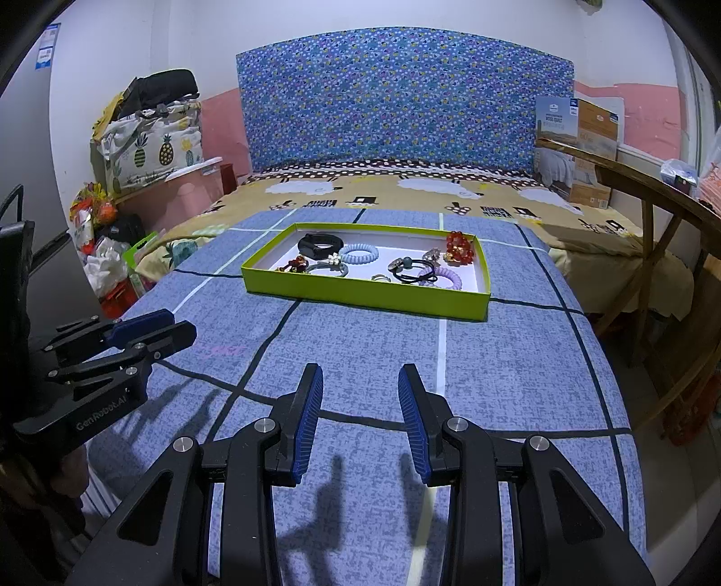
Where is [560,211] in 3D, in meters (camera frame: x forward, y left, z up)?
(0.812, -0.772, 0.348)

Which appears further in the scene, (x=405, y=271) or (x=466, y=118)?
(x=466, y=118)

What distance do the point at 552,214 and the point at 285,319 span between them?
3.202 ft

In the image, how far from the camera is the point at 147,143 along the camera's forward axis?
2.424ft

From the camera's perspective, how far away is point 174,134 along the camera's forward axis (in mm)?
812

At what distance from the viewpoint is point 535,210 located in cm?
80.2

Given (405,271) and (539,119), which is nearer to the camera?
(405,271)

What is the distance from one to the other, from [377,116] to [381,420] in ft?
4.979

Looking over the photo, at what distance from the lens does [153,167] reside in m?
0.814

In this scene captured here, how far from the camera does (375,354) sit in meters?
0.236

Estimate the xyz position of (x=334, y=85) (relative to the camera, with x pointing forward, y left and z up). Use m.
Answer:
(1.157, 0.129, 1.169)

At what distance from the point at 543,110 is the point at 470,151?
51.6 centimetres

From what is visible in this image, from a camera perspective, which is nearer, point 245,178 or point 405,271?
point 405,271

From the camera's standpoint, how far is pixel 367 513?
0.417ft

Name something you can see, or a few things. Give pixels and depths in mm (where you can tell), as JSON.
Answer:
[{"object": "black elastic", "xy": [408, 273], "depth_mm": 338}, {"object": "black band", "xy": [318, 246]}, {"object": "shallow lime-green tray", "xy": [361, 295], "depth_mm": 281}, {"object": "pale blue coil hair tie", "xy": [358, 254]}, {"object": "purple coil tie", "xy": [444, 277]}]

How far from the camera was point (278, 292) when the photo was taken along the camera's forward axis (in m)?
0.309

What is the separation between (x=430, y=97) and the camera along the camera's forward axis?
3.711 feet

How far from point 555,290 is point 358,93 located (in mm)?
1429
